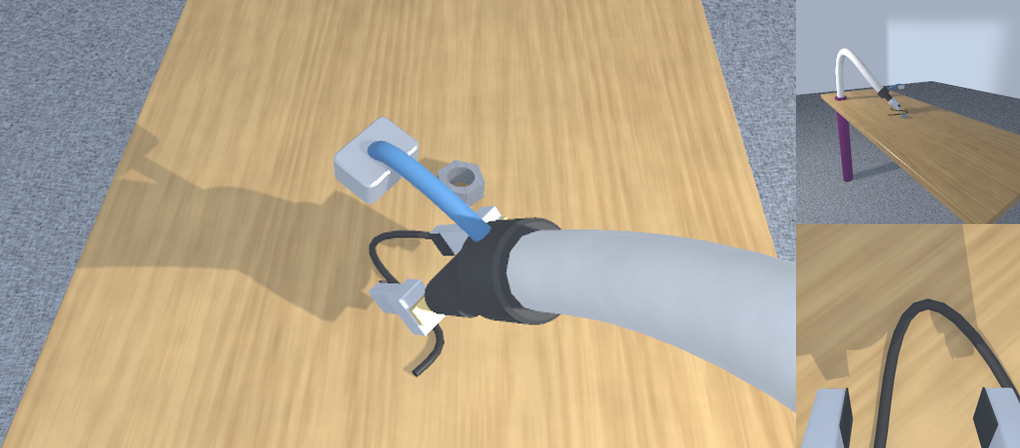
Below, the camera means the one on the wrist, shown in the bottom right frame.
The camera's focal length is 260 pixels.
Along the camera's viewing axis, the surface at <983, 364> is 15.1 cm out.
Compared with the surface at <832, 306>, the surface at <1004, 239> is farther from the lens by 2.3 cm.
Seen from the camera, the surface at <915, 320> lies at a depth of 14.9 cm.
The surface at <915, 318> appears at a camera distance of 14.9 cm.
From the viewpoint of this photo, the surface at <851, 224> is 15.2 cm away.
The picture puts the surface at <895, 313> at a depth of 14.8 cm.
